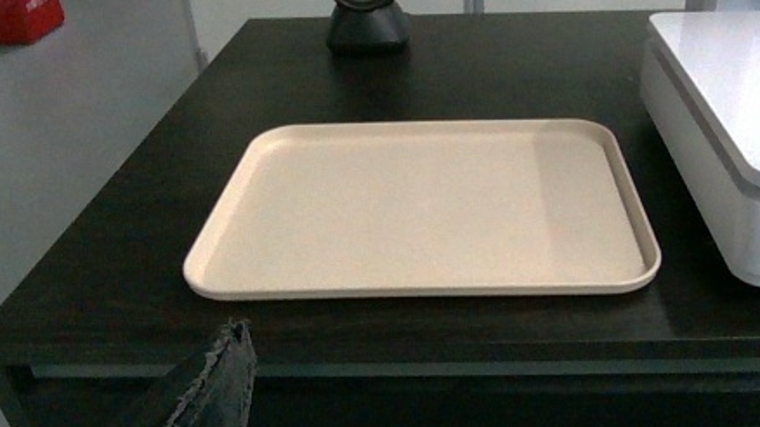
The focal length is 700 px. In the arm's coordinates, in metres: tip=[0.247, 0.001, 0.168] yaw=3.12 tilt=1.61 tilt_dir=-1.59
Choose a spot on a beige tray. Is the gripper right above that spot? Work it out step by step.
Beige tray: pixel (462, 209)
Spot straight below the gripper: below the picture
Gap right in the picture ≈ -0.014 m
Gap up in the picture ≈ 0.356 m
Picture right, in the arm's axes = (cos(yaw), sin(yaw)) = (cos(3.12), sin(3.12)) = (-1.000, 0.022)
Picture up, in the arm's axes = (-sin(yaw), cos(yaw)) = (-0.022, -1.000)
Move = gap right · picture right + gap up · picture up = -0.014 · (-1.000, 0.022) + 0.356 · (-0.022, -1.000) = (0.006, -0.356) m
Goal = tip + move = (0.247, 0.001) + (0.006, -0.356) = (0.253, -0.355) m
Length of the move = √(0.006² + (-0.356)²) = 0.356 m
Lined up (within 0.02 m)? 0.356 ≥ 0.02, so no
